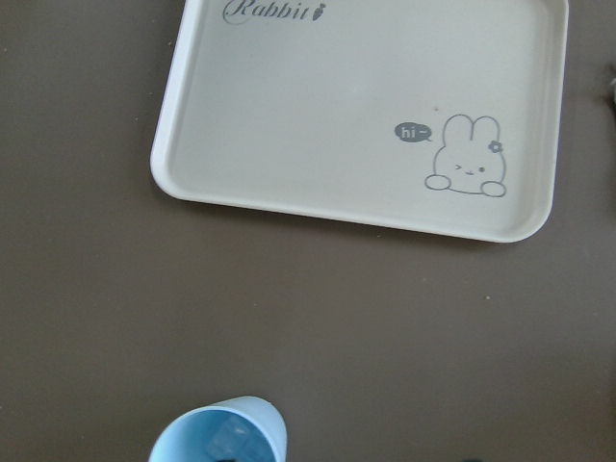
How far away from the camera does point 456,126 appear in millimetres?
347

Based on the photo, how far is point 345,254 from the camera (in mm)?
340

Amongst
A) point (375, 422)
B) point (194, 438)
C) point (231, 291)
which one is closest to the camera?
point (194, 438)

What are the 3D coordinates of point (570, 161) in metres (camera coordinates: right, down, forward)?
(0.197, -0.052, 0.336)

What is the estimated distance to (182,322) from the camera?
34.2 centimetres

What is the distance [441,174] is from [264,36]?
188mm

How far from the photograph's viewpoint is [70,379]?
343mm

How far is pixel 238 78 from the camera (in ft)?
1.221

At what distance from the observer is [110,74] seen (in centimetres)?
38.6

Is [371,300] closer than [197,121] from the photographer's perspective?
Yes

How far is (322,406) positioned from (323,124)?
216 mm

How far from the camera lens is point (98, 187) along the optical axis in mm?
368

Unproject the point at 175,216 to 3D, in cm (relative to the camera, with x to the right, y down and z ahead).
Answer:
(-10.7, -1.1, 35.8)

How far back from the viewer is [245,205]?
1.129 ft

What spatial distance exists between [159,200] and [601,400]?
357mm

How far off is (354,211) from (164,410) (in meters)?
0.207

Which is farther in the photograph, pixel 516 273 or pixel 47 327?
pixel 47 327

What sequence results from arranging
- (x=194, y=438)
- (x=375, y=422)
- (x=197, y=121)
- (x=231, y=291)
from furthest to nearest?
1. (x=197, y=121)
2. (x=231, y=291)
3. (x=375, y=422)
4. (x=194, y=438)

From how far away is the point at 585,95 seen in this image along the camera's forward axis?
13.52 inches

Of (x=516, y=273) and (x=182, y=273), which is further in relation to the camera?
(x=182, y=273)

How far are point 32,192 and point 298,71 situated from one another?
0.245 meters

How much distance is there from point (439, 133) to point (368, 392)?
20.3 cm

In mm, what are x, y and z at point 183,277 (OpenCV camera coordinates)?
(-98, 38, 348)
